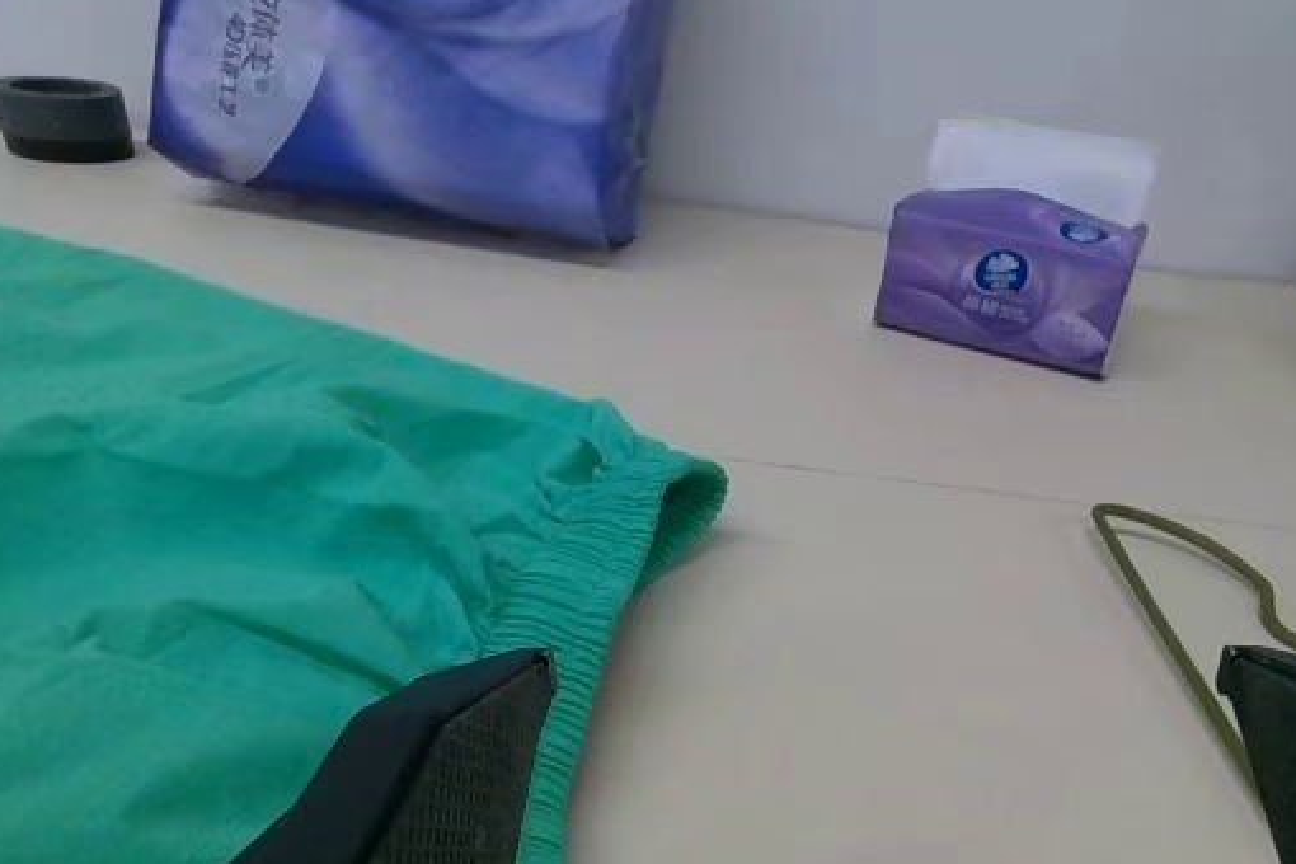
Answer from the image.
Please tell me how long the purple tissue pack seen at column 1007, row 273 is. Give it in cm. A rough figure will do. Approximately 12 centimeters
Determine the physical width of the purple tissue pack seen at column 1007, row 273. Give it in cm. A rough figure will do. Approximately 8 centimeters
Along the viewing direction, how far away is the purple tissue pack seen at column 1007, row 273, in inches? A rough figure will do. Approximately 20 inches
